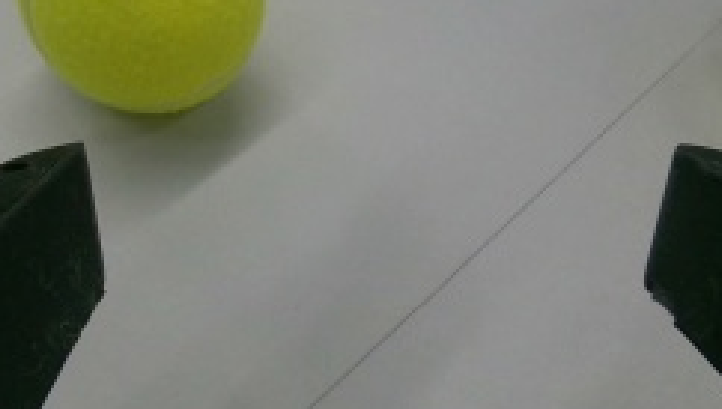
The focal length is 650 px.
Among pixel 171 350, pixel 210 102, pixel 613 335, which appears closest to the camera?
pixel 171 350

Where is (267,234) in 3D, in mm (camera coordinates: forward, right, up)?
(181, -26, -8)

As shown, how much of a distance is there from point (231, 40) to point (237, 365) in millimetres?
84

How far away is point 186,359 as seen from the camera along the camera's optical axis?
0.515 ft

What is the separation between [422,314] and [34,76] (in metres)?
0.140

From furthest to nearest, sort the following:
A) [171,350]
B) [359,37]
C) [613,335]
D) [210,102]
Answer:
[359,37], [210,102], [613,335], [171,350]

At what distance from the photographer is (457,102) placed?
221 millimetres

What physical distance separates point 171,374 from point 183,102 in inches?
2.95

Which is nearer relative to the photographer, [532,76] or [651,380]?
[651,380]

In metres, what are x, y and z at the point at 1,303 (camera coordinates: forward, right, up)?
(0.070, -0.040, -0.011)

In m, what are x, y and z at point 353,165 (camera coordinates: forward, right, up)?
(0.199, -0.003, 0.012)

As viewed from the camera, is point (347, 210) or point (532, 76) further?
point (532, 76)

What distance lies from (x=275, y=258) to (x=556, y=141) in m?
0.103

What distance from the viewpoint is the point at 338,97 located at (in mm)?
214

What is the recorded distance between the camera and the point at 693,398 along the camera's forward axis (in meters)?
0.174

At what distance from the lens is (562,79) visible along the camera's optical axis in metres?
0.236

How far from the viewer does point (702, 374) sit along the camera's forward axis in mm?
179

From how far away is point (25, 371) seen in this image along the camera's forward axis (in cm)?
7.5

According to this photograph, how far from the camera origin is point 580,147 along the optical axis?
21.8cm

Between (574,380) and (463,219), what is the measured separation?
0.055 metres

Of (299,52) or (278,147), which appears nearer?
(278,147)

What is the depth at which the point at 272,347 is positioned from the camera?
0.533 ft

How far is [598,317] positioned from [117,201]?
0.139 m
